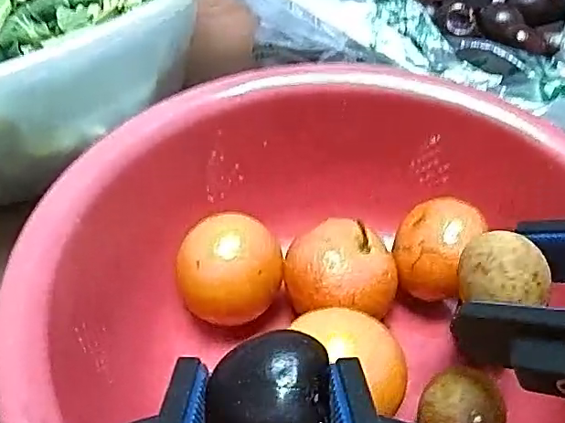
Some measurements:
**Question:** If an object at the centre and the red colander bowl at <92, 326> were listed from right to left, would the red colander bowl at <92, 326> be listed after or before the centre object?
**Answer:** After

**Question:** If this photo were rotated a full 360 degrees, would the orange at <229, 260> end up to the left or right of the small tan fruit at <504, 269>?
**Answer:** Left

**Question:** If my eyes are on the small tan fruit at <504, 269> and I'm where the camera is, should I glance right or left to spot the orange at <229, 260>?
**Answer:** Left

